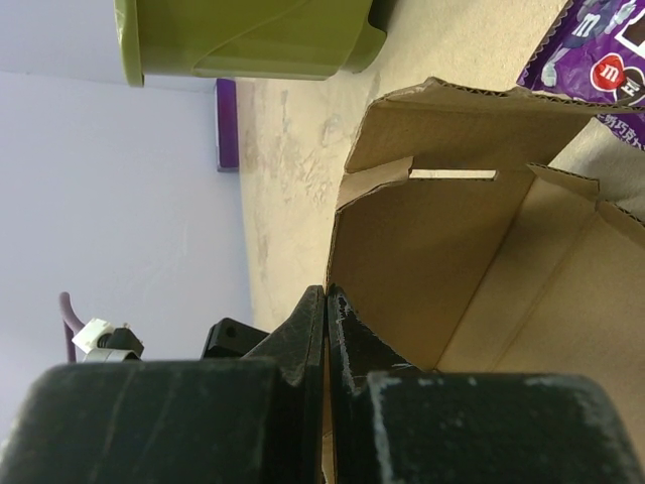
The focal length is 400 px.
(1) From this vantage point, how far off is the surface at x=214, y=128?
Solution: 874 mm
(2) Which has the lower depth value, the surface at x=235, y=324 or the surface at x=422, y=121?
Solution: the surface at x=422, y=121
(3) How much distance separates the camera from the surface at x=123, y=233?
Solution: 767 mm
(4) Can you see whether the surface at x=574, y=322 or the surface at x=265, y=156 is farther from the camera?
Solution: the surface at x=265, y=156
(5) depth of the surface at x=509, y=40
Solution: 180 mm
(6) Please give distance of the surface at x=123, y=233 from the surface at x=574, y=322.
Solution: 793 mm
(7) What is the distance between the surface at x=509, y=40 and the surface at x=265, y=156, measured point to point?
Solution: 476 mm
